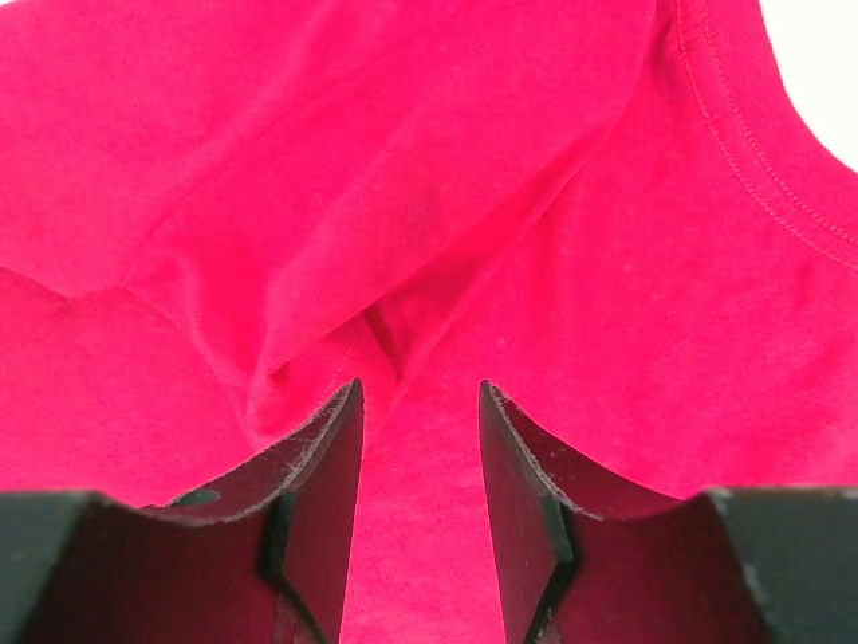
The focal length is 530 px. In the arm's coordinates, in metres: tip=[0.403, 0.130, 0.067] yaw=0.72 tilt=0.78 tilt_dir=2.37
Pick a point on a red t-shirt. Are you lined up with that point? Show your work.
Red t-shirt: at (577, 204)
Going straight down, the gripper lands at: (430, 368)
Offset right in the picture ≈ 0.053 m
Offset up in the picture ≈ 0.059 m
Picture right, in the arm's axes = (cos(yaw), sin(yaw)) = (cos(0.72), sin(0.72)) = (0.752, 0.659)
Picture up, in the arm's axes = (-sin(yaw), cos(yaw)) = (-0.659, 0.752)
Move = offset right × picture right + offset up × picture up = 0.053 × (0.752, 0.659) + 0.059 × (-0.659, 0.752) = (0.001, 0.079) m
Target = tip + move = (0.403, 0.130) + (0.001, 0.079) = (0.404, 0.209) m
Distance to move = √(0.001² + 0.079²) = 0.079 m
Lined up (within 0.02 m)? 0.079 ≥ 0.02, so no
